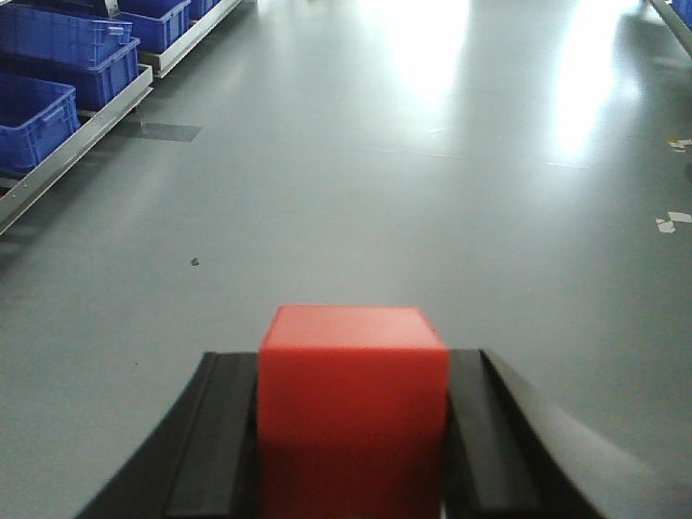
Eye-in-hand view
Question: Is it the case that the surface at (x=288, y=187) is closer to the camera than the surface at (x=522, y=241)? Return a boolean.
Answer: False

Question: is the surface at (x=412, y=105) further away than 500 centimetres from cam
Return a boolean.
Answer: False

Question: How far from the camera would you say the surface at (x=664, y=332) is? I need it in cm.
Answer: 141 centimetres

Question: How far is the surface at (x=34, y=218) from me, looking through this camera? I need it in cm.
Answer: 186 centimetres

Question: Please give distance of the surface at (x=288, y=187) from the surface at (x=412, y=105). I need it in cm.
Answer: 84 centimetres

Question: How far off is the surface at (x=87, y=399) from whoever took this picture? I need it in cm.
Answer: 130 centimetres

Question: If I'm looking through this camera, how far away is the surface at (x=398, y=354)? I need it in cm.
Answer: 9 centimetres

